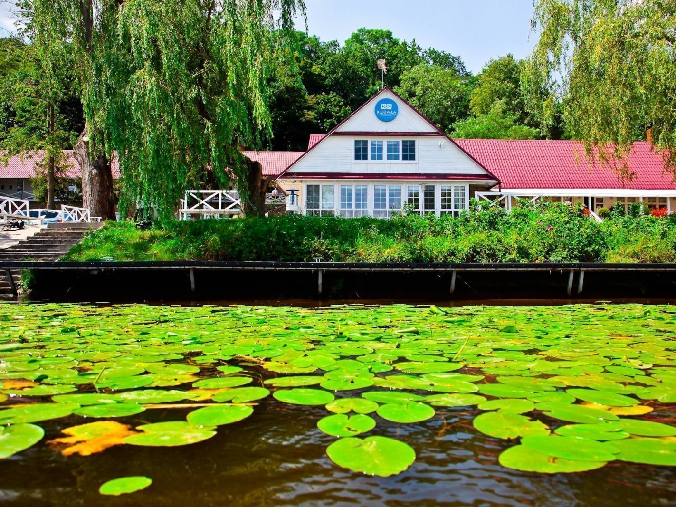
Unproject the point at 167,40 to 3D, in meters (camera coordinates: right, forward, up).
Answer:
(-4.17, 12.78, 5.22)

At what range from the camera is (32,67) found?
2104cm

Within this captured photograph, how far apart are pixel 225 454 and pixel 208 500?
39 centimetres

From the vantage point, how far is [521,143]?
30.5 meters

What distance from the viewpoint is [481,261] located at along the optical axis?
12946 mm

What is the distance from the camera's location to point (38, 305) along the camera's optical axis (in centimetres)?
896

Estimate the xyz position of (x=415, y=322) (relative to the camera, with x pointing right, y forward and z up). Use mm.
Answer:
(957, 6369, -850)

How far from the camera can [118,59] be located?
12871 mm

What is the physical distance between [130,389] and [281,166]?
31.9 m

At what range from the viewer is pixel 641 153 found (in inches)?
1160

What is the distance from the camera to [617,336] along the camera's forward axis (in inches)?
207

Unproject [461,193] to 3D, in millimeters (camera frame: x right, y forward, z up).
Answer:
(5436, 22912, 2642)

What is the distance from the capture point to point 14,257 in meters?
14.3

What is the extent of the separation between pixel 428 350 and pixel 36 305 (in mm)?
7607

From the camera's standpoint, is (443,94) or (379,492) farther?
(443,94)

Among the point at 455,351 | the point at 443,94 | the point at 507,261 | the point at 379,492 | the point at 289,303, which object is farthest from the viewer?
the point at 443,94

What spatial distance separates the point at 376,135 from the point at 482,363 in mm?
19702

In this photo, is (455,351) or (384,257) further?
(384,257)

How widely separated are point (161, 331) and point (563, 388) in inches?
156

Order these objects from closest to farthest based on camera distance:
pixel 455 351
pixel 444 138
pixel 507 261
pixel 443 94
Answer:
pixel 455 351
pixel 507 261
pixel 444 138
pixel 443 94

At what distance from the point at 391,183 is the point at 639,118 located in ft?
32.2

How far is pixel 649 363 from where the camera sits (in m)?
3.93

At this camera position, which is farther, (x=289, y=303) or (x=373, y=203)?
(x=373, y=203)
